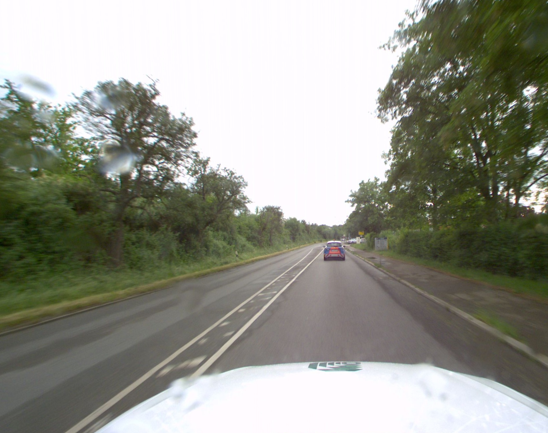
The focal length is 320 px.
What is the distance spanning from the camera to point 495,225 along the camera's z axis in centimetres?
1059

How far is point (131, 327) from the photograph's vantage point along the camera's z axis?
6.53 m

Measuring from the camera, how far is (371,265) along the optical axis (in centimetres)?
1839

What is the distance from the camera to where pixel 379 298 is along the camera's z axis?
7.94 metres

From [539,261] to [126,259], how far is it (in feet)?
60.8

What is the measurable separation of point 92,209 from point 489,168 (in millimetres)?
19814

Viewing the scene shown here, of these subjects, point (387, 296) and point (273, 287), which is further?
point (273, 287)

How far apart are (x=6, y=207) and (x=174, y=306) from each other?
8.01 meters

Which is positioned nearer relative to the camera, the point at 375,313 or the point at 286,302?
the point at 375,313

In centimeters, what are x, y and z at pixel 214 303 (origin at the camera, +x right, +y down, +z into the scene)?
(-144, 221, 845)

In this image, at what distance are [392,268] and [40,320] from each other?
13291 mm

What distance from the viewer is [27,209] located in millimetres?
15221

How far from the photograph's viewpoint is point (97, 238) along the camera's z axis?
1705 centimetres

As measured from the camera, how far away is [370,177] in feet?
149

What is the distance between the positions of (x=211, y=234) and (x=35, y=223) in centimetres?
1988

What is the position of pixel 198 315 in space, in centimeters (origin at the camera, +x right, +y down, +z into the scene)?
(-159, 216, 734)

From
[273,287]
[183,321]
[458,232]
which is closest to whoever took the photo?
[183,321]

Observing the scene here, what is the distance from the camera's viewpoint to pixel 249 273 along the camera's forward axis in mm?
16640

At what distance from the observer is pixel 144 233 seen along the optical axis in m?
21.7

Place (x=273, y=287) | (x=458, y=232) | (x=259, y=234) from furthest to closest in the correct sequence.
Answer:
(x=259, y=234)
(x=458, y=232)
(x=273, y=287)

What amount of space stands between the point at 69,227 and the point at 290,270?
1092 cm

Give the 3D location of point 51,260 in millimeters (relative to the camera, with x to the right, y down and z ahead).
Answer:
(-8615, 1784, 14450)
